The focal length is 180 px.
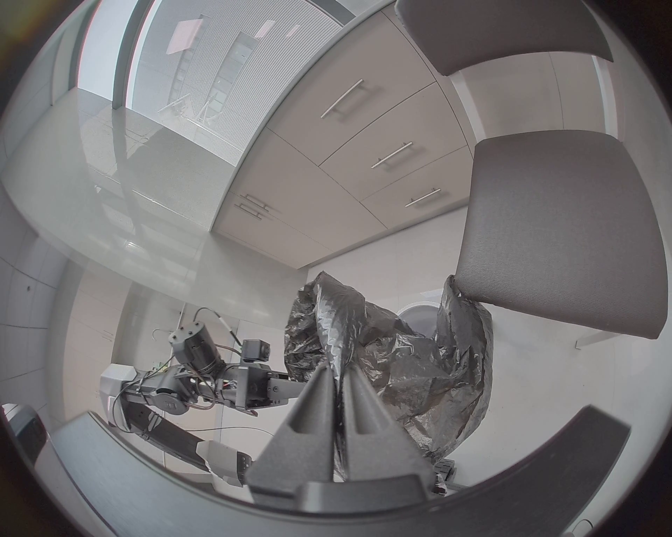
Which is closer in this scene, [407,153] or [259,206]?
[407,153]

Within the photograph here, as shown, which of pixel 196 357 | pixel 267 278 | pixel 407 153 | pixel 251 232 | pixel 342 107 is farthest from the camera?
pixel 267 278

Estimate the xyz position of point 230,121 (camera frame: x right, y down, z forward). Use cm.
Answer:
(-64.5, -92.1, 82.9)

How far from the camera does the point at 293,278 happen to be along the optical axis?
133.8cm

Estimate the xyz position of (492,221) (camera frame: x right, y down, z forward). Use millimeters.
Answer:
(249, -76, 224)

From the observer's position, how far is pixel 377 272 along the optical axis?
0.94m

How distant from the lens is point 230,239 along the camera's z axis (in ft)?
3.46

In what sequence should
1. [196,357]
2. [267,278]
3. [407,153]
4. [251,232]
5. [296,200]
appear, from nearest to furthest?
[196,357] < [407,153] < [296,200] < [251,232] < [267,278]

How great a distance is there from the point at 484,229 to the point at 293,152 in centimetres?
58.5

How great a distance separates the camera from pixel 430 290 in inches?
27.31

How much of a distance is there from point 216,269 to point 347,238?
781 millimetres

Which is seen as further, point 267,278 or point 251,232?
point 267,278

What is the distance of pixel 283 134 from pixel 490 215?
0.58 metres

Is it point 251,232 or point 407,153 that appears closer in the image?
point 407,153

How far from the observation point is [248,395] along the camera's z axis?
0.17 m

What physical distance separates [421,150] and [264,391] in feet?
2.29

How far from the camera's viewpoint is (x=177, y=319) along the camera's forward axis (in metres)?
1.78

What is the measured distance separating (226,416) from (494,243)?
279.5 centimetres

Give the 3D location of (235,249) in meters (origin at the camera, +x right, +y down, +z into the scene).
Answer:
(-0.635, -0.129, 1.063)

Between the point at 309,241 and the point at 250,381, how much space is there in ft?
2.90

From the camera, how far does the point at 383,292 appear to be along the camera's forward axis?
866 millimetres

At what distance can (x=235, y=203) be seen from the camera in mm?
766

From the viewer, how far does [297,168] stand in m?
0.59
